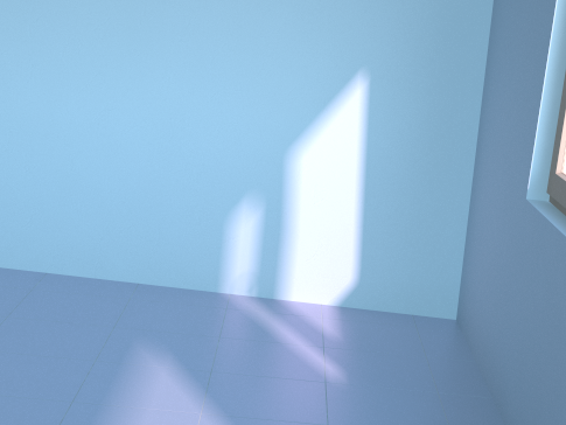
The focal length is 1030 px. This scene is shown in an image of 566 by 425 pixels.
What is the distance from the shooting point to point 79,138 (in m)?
4.32

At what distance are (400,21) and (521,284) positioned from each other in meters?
1.45

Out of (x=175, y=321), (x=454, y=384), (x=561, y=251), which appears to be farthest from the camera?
(x=175, y=321)

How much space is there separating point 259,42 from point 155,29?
0.43 metres

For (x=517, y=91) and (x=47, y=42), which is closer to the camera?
(x=517, y=91)

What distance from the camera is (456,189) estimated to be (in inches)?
170

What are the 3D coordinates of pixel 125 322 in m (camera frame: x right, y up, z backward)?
(-0.59, -0.41, -3.93)

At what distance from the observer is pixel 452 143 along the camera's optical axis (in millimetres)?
4303

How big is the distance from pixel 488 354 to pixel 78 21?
211 cm

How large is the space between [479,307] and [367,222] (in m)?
0.66

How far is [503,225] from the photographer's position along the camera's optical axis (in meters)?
3.62

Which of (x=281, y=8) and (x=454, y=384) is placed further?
(x=281, y=8)

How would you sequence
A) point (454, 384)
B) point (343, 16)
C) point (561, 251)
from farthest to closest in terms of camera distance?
1. point (343, 16)
2. point (454, 384)
3. point (561, 251)

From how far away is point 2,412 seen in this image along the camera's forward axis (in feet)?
10.0

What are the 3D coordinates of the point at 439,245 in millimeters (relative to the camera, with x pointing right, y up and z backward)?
(661, -140, -4339)

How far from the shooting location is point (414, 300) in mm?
4359

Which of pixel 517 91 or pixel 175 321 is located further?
pixel 175 321

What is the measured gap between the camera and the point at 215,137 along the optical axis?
4.31m

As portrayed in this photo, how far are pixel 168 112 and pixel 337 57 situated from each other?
0.73 metres

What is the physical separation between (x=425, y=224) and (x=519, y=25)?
101 centimetres

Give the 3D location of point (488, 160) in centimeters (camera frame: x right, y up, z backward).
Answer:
(81, 20, -402)

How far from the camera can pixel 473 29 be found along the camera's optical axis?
4267mm

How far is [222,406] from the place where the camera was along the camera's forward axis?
10.6ft
